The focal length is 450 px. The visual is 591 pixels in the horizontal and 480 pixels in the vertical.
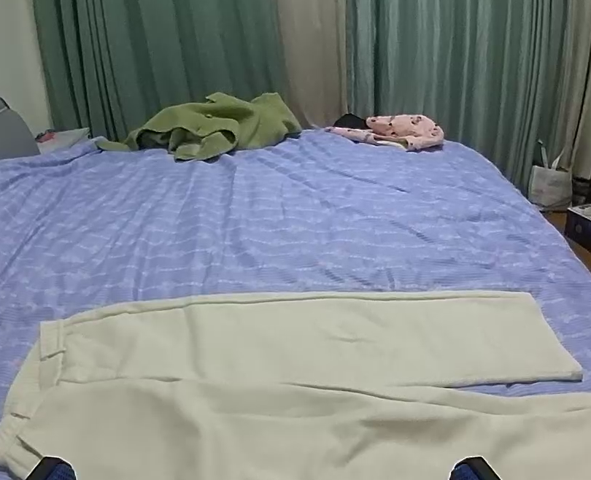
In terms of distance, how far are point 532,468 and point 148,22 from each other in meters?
2.584

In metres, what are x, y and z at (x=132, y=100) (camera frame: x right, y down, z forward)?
(-0.919, -0.846, 2.430)

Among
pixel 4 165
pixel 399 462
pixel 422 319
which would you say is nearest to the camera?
pixel 399 462

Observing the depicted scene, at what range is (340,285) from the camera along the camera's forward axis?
0.830 metres

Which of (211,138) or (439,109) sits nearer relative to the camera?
(211,138)

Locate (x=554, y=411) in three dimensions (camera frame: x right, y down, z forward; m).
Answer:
(0.391, 0.233, 0.554)

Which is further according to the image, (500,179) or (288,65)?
(288,65)

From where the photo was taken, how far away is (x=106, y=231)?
1.028 m

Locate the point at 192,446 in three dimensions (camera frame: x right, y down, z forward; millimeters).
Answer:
(-126, 251, 504)

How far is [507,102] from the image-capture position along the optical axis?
2.422m

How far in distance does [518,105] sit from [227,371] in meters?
2.496

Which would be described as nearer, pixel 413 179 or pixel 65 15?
pixel 413 179

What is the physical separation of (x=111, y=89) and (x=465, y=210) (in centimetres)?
209.0

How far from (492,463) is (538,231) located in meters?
0.799

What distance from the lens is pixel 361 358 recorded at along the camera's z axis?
65.7 centimetres

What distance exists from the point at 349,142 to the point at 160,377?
1.231 metres

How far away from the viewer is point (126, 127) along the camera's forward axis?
2.478 meters

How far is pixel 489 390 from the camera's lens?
1.999ft

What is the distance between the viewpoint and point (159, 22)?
224.7cm

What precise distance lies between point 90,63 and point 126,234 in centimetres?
180.5

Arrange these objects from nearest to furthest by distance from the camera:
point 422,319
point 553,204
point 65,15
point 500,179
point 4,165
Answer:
point 422,319, point 4,165, point 500,179, point 65,15, point 553,204

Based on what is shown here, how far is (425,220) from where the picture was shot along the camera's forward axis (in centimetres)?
107.8

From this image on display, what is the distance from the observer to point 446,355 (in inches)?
26.25
